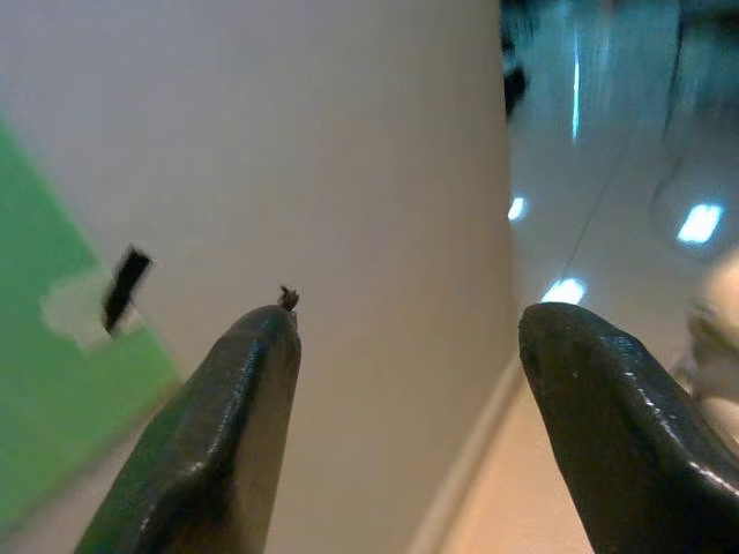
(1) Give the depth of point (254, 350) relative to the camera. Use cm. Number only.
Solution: 7.6
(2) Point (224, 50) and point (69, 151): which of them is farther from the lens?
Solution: point (224, 50)
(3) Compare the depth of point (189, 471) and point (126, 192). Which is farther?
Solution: point (126, 192)
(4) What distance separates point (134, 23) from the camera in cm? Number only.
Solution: 27.4
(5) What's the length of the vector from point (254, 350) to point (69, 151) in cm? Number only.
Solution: 25.0
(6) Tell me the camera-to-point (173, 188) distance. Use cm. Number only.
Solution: 31.4
